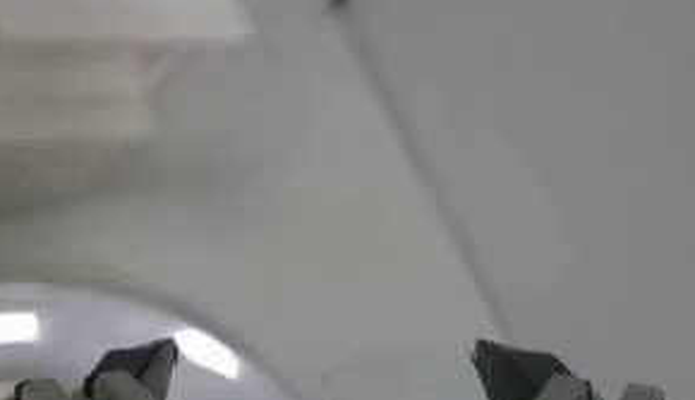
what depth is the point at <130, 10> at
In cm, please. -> about 20.6 cm
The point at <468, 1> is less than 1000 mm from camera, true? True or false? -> true
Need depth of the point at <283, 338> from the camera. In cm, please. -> about 41.5 cm
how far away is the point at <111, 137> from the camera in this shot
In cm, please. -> about 26.0 cm
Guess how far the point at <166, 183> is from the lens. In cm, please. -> about 42.4 cm
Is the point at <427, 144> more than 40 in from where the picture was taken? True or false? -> false
